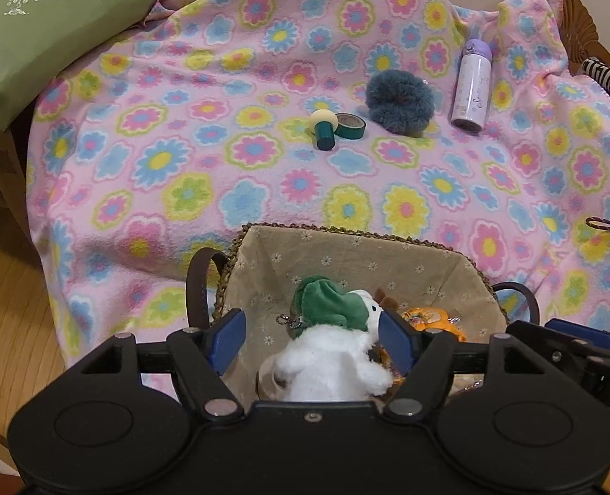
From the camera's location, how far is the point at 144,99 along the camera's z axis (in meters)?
0.381

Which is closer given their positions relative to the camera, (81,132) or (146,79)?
(81,132)

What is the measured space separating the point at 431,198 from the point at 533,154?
273 mm

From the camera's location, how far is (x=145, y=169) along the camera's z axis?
307 millimetres

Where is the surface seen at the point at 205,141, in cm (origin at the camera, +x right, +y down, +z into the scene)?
(-12.0, -12.6, 34.6)

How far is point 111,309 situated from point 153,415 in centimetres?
26.7

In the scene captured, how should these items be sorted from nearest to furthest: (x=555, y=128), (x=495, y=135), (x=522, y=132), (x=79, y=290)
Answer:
(x=79, y=290)
(x=555, y=128)
(x=522, y=132)
(x=495, y=135)

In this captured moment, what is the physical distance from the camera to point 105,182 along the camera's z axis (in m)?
0.297

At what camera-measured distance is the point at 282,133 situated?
1.262 ft

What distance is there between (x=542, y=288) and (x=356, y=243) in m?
0.232

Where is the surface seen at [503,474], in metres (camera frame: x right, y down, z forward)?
(0.034, 0.040, 0.035)

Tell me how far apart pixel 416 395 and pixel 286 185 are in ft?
0.884

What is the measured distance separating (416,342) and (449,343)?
0.53 inches

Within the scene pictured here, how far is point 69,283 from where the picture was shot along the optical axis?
0.855ft

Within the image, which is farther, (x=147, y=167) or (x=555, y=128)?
(x=555, y=128)

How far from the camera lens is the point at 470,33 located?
1.482 ft

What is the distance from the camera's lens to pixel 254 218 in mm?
291

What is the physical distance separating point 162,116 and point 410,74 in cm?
35.7

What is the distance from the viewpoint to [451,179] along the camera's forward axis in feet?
1.230

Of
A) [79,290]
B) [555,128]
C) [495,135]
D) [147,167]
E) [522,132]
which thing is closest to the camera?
[79,290]

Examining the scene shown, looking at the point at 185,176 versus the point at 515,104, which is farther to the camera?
the point at 515,104

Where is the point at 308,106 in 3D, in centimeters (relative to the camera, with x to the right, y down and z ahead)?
(0.4, -22.0, 45.4)

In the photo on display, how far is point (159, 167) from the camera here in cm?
30.9
